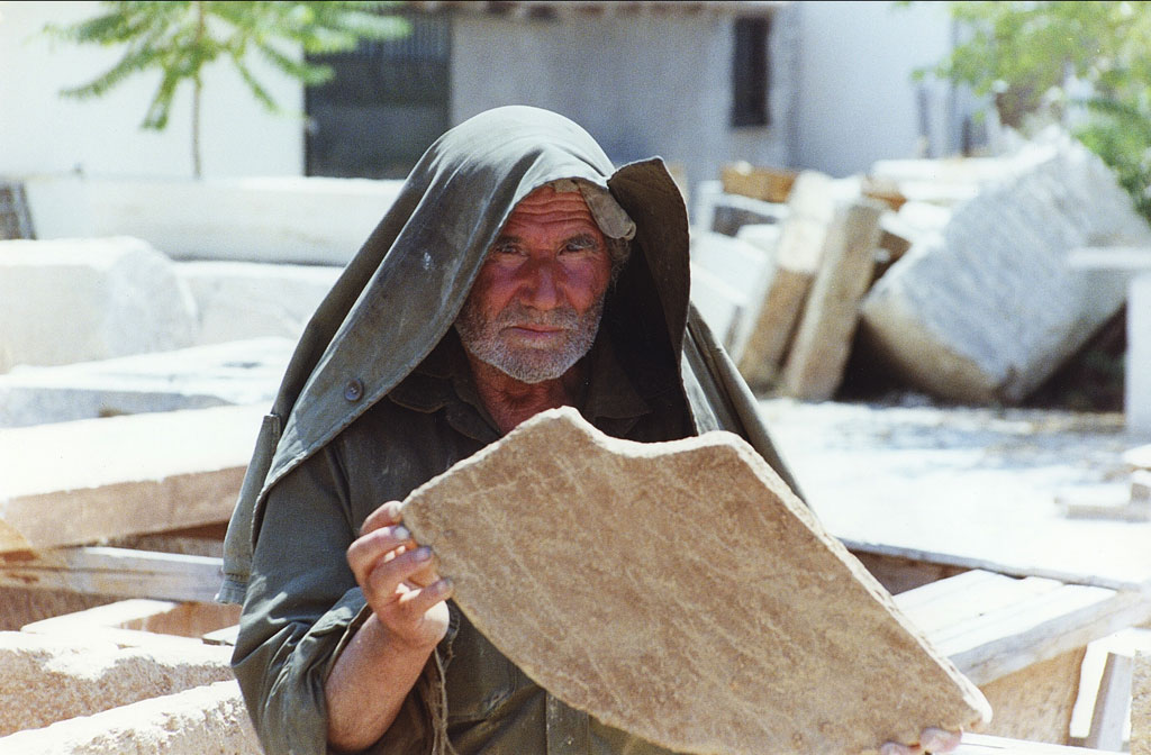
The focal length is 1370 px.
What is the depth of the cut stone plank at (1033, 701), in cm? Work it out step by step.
Edges: (980, 688), (1078, 688)
Actual size ≈ 24.8 cm
Size in the image = 1078 - 980 = 98 px
Depth = focal length · actual size / size in the image = 1370 · 24.8 / 98 = 346.7 cm
